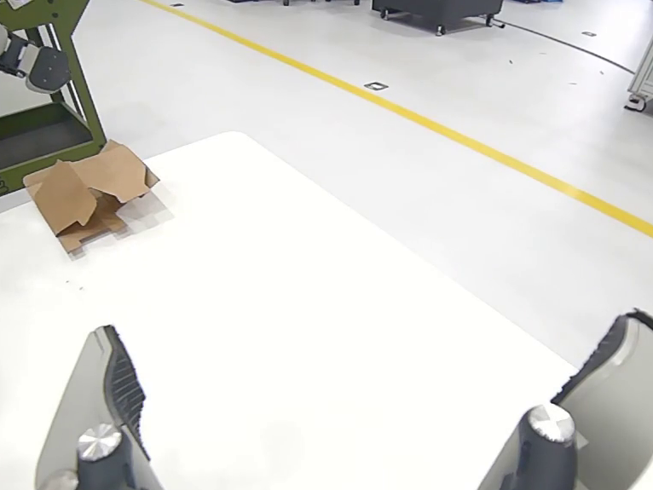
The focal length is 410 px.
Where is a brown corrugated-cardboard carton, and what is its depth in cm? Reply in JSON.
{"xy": [80, 198], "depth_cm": 51.5}
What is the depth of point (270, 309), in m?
0.45
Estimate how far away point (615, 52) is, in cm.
314.3
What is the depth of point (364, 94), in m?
2.35
